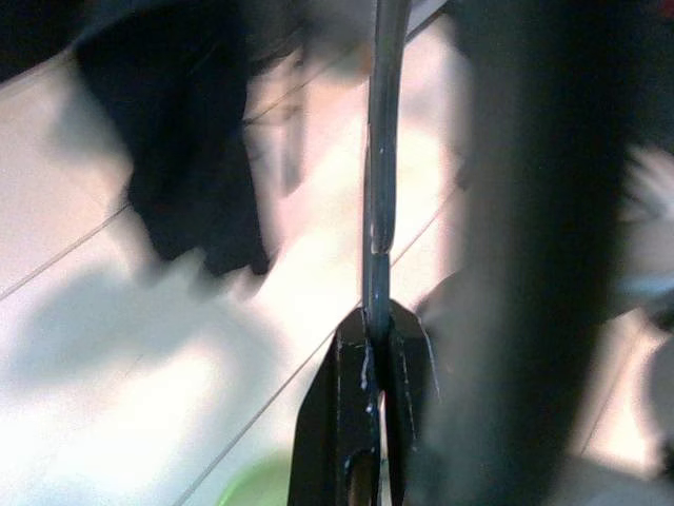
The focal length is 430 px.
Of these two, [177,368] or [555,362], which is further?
[177,368]

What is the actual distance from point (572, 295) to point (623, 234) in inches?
0.73

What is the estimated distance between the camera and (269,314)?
837 mm

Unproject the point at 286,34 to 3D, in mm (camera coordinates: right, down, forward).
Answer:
(-93, -377, 745)

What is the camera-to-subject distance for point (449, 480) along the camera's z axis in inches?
2.50

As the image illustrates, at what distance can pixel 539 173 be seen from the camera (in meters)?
0.07

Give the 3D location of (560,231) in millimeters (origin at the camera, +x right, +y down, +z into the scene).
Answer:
(34, -2, 64)

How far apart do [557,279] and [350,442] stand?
0.04m

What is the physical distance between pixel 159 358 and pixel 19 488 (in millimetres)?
266

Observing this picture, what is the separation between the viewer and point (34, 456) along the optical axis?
2.179ft

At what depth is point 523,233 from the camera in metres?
0.07

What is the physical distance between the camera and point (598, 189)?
6.3 cm

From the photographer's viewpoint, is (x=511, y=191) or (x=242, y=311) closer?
(x=511, y=191)

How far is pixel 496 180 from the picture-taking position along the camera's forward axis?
2.73 inches

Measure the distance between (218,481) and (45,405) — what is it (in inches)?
12.40

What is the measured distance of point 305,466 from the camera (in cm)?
6.7

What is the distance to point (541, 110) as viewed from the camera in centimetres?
6.5

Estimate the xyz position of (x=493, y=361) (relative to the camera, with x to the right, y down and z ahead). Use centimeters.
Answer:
(2.4, 1.8, 6.6)

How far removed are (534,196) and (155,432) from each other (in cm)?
80.3

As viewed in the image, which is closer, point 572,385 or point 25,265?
point 572,385

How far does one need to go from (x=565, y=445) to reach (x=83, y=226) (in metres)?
0.96
